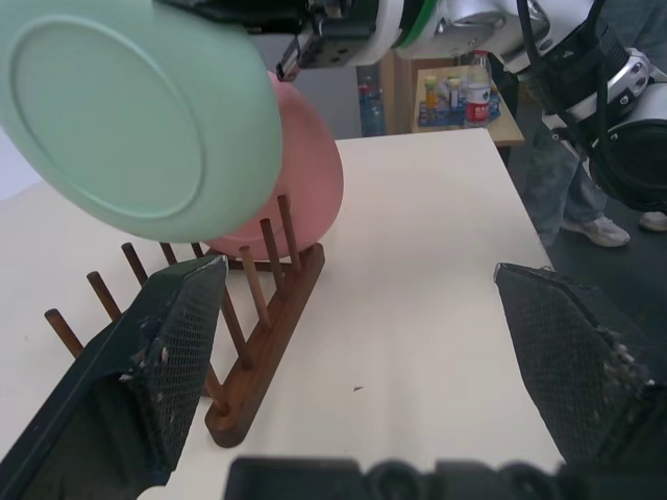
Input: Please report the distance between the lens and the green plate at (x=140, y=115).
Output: 18.3 centimetres
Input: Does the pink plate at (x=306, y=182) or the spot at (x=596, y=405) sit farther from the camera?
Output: The pink plate at (x=306, y=182)
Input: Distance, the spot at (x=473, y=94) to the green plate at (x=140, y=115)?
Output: 102.3 centimetres
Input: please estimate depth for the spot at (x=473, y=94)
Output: 104.0 centimetres
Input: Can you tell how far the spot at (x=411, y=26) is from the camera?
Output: 21.7 centimetres
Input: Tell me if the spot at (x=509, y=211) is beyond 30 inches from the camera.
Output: No
